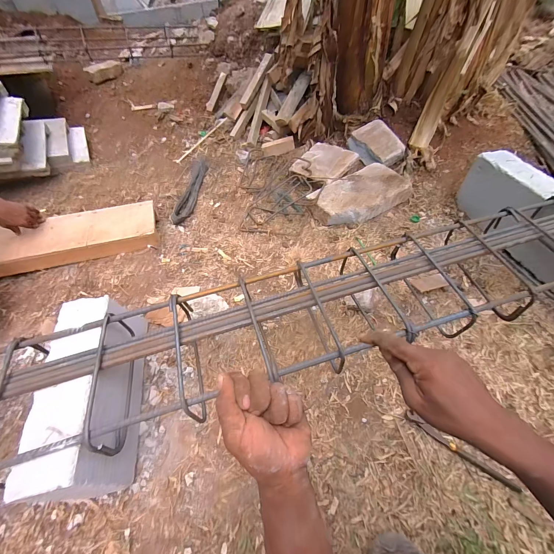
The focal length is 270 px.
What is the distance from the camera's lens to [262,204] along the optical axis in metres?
1.132

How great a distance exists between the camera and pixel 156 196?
1214 mm

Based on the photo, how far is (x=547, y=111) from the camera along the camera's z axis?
4.887 feet

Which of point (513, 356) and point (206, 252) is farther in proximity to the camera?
point (206, 252)

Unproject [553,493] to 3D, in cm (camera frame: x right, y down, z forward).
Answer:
(25.7, 20.2, 25.4)

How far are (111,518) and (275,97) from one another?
1764mm

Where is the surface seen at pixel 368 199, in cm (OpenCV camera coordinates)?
(33.4, -28.2, 99.0)

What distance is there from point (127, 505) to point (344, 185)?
1.102m

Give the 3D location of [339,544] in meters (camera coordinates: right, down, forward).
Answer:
(0.114, 0.486, 0.494)

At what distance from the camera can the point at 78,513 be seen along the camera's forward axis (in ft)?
1.773

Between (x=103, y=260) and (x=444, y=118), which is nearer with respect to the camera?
(x=103, y=260)

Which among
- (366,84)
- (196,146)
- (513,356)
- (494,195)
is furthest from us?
(196,146)

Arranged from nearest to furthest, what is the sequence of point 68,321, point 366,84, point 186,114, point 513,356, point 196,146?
point 68,321 < point 513,356 < point 366,84 < point 196,146 < point 186,114

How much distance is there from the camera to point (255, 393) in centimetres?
27.3

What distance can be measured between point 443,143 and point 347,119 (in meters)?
0.448

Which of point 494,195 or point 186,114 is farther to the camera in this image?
point 186,114

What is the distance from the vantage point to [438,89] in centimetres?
109.7

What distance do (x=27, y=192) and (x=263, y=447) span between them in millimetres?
1629

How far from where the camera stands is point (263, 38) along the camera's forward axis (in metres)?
1.698

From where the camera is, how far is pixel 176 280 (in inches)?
35.39

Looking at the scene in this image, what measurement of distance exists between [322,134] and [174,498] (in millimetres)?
1395

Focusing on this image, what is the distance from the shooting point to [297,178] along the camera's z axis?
3.613 feet

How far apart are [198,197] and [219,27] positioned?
1.654 m
